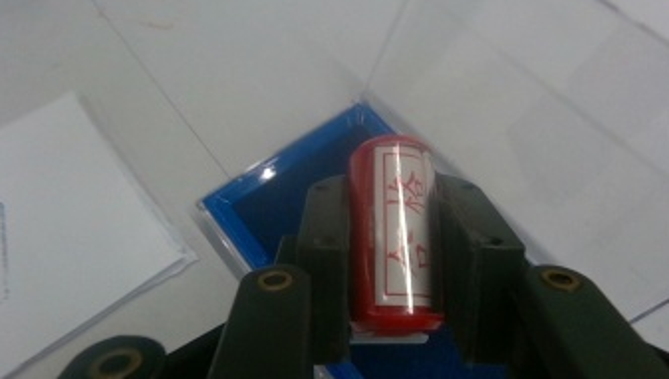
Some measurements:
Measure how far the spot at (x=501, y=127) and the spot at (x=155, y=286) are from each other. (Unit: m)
About 0.171m.
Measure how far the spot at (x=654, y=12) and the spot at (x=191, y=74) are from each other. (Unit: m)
About 0.278m.
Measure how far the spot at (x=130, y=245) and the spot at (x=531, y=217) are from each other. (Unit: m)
About 0.168m.
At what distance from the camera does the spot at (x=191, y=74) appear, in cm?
Around 22.3cm.
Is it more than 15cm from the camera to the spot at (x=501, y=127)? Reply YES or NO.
YES
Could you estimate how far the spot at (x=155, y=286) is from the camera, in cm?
Around 16.9cm.
